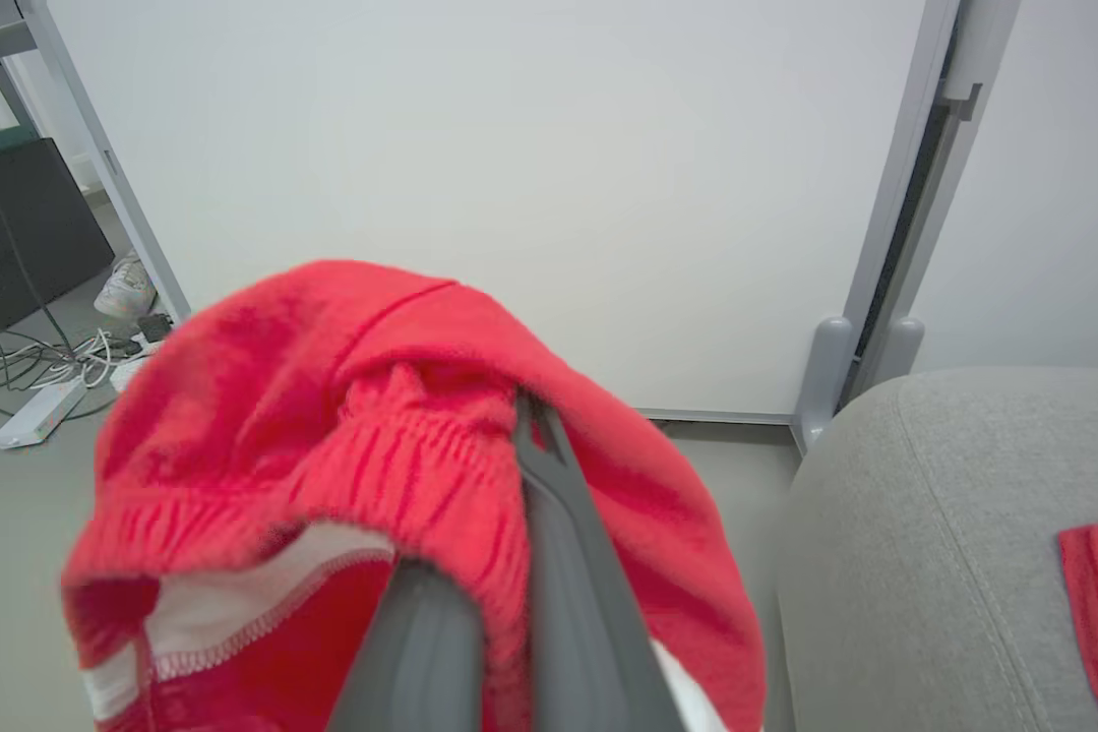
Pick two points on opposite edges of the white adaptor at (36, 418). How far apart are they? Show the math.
Actual size ≈ 20.9 cm
Opposite edges: (7, 449), (78, 377)
Size in pixels = √((78 − 7)² + (449 − 377)²) = 101 px
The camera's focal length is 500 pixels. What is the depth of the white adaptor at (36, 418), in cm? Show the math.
Depth = focal length × actual size ÷ size in pixels = 500 × 20.9 ÷ 101 = 103.5 cm
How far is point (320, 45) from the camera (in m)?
0.539
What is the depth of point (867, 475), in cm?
33.1
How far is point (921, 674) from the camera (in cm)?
23.4
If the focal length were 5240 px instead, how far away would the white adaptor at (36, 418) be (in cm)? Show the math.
Depth = focal length × actual size ÷ size in pixels = 5240 × 20.9 ÷ 101 = 1084.3 cm
